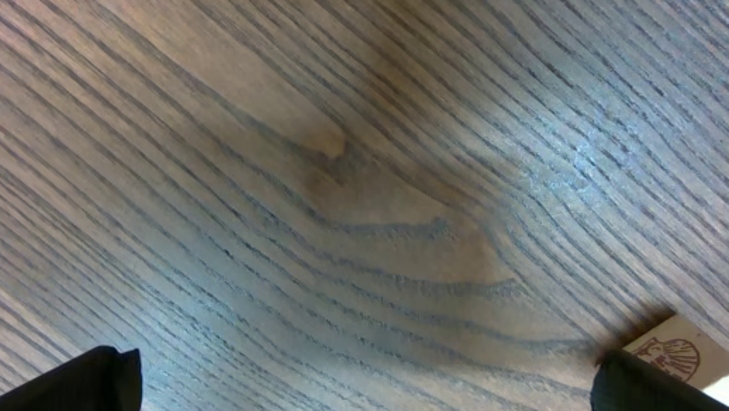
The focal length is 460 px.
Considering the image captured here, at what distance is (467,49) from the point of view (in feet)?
0.426

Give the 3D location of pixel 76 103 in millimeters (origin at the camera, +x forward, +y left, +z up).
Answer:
(142, 92, 33)

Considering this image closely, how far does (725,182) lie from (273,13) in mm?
138

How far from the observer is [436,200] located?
14.0 centimetres

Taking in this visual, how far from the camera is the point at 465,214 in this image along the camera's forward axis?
0.140 m

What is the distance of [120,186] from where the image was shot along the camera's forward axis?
14.7cm

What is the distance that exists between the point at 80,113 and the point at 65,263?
0.053 m

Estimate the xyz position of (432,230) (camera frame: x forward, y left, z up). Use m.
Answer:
(0.142, -0.021, -0.008)

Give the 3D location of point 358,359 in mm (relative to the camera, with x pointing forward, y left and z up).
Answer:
(154, 2, -52)

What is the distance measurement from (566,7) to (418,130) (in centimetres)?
5.1

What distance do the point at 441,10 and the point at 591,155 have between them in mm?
60

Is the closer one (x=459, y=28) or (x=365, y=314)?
(x=459, y=28)

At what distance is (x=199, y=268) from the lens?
0.151 m

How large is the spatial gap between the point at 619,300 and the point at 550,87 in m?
0.069

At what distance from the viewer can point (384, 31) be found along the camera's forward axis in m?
0.131

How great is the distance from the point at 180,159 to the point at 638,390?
5.20 inches

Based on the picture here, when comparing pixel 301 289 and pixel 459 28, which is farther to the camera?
pixel 301 289

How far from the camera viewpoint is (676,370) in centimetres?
12.9

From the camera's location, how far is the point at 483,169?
137 mm

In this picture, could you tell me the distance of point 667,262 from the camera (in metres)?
0.139
